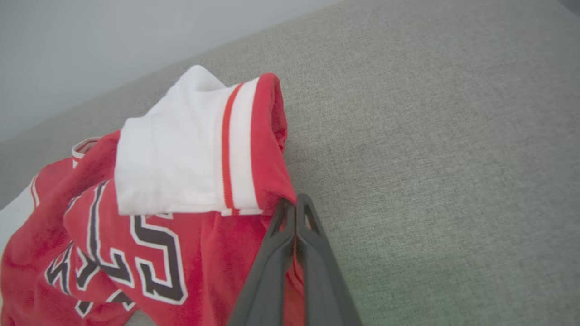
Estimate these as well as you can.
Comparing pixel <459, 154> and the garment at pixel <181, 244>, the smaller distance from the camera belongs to the garment at pixel <181, 244>.
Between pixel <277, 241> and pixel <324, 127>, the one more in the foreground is pixel <277, 241>.
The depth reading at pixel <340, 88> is 203 millimeters.
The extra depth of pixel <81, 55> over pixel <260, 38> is 119 millimeters.
